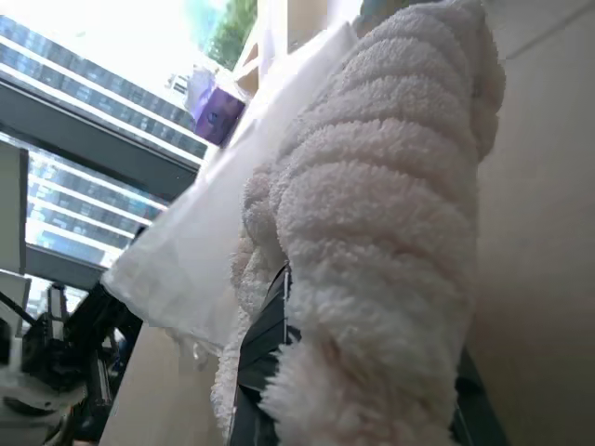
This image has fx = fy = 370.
<question>Determine whether the towel at column 390, row 224 is positioned farther from the camera than pixel column 99, row 364.</question>
<answer>no</answer>
<question>Pick the nearer of pixel column 21, row 368 and pixel column 565, row 17.</question>
<answer>pixel column 565, row 17</answer>
<question>What's the distance from my viewpoint to pixel column 51, row 353?</question>
<answer>about 262 millimeters</answer>
<question>Give the 3D distance separating pixel column 438, row 344 and the towel at column 390, row 224.</question>
<answer>about 21 millimeters</answer>
<question>Is pixel column 494, row 317 or is pixel column 438, row 344 the farther one from the camera?</question>
<answer>pixel column 494, row 317</answer>
<question>What's the straight distance from pixel column 99, row 364 over to pixel column 494, row 317?</question>
<answer>about 280 millimeters</answer>
<question>How far away does pixel column 85, row 317 sit from the point where this was shot?</question>
<answer>about 278 millimeters</answer>
<question>what's the real distance pixel column 51, row 353 to pixel column 85, row 317</question>
<answer>about 32 millimeters</answer>
